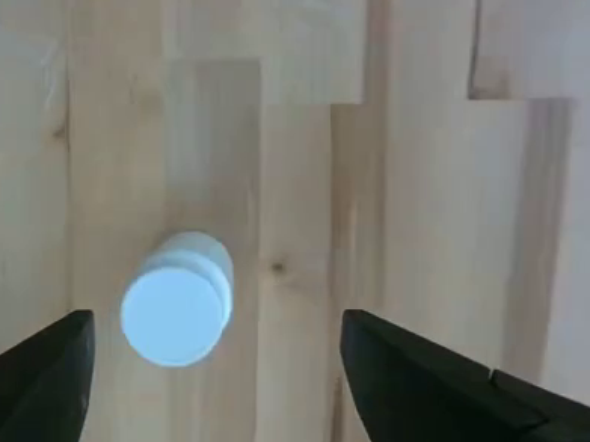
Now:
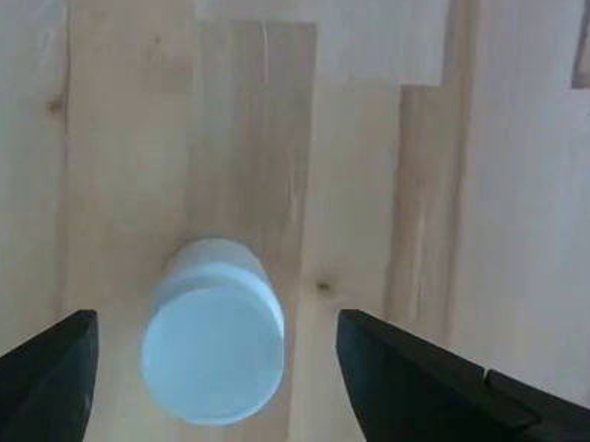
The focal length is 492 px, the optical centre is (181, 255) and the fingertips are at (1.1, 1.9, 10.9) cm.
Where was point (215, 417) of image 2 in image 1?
[186, 360]
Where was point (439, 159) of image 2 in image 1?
[365, 161]
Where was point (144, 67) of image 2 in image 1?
[127, 100]
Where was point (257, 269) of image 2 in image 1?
[218, 255]
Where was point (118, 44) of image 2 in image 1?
[106, 83]
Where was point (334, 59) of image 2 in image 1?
[276, 87]
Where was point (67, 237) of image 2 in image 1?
[72, 237]
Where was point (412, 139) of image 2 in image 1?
[342, 147]
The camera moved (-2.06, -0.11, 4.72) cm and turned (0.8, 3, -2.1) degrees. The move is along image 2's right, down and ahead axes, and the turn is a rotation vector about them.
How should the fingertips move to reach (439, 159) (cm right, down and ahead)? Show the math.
Same point in image 1: (365, 161)
Lens distortion: small
Without the rotation = (365, 161) rotated by (-0.8, -3, 2.1) degrees = (339, 176)
Parallax in x = 339 - 439 = -100 px
Pixels from centre = 339 - 181 = 158 px
Depth = (focal length * move right - pixels from centre * move ahead) / parallax = (492 * (-2.06) - 158 * 4.72) / (-100) = (-1013.52 - 745.76) / (-100) = -1759.28 / (-100) = 17.6 cm
Right of the camera = (x - centre x) * depth / focal length = (439 - 181) * 17.6 / 492 = 9.2 cm
Down from the camera = (y - centre y) * depth / focal length = (159 - 255) * 17.6 / 492 = -3.4 cm
Offset = (right, down, depth) - fingertips = (9.2, -3.4, 17.6) - (1.1, 1.9, 10.9) = (8.1, -5.3, 6.7) cm
Between the fingers? no
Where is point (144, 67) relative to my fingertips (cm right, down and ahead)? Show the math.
Same point in image 1: (127, 100)
Lens distortion: small
Without the rotation = (127, 100) rotated by (-0.8, -3, 2.1) degrees = (107, 104)
Parallax in x = 107 - 144 = -37 px
Pixels from centre = 107 - 181 = -74 px
Depth = (focal length * move right - pixels from centre * move ahead) / parallax = (492 * (-2.06) - (-74) * 4.72) / (-37) = (-1013.52 - (-349.28)) / (-37) = -664.24 / (-37) = 18.0 cm
Right of the camera = (x - centre x) * depth / focal length = (144 - 181) * 18.0 / 492 = -1.4 cm
Down from the camera = (y - centre y) * depth / focal length = (67 - 255) * 18.0 / 492 = -6.9 cm
Offset = (right, down, depth) - fingertips = (-1.4, -6.9, 18.0) - (1.1, 1.9, 10.9) = (-2.5, -8.8, 7.1) cm
Between the fingers? no
